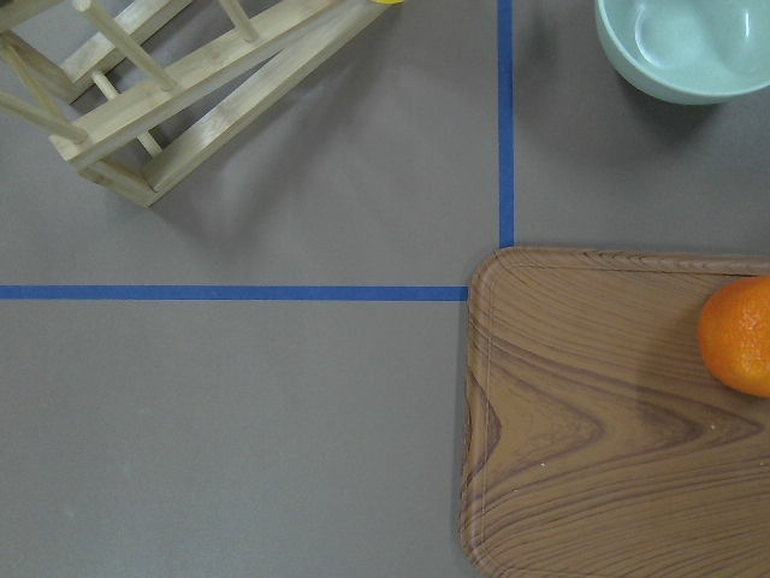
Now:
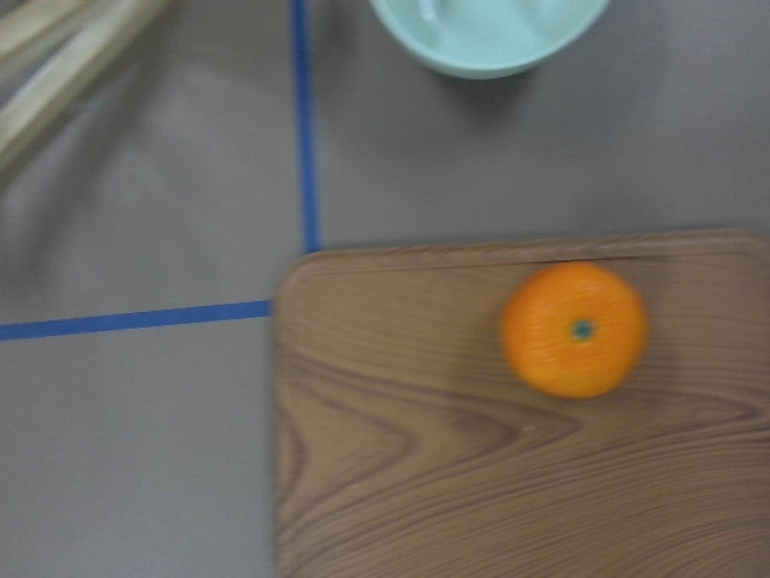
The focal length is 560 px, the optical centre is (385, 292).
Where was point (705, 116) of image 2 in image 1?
out of view
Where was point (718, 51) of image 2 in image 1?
out of view
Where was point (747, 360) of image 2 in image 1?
out of view
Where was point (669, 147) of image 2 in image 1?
out of view
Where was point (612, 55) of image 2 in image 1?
out of view
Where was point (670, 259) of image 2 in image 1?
out of view
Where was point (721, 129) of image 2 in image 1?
out of view
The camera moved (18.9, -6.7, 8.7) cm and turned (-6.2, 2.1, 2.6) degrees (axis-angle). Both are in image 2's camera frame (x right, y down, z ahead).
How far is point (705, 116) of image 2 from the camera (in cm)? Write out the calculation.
Match in image 1: out of view, so can't triangulate
Depth ≈ 27.1 cm
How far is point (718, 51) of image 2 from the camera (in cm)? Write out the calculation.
Match in image 1: out of view, so can't triangulate
Depth ≈ 27.0 cm
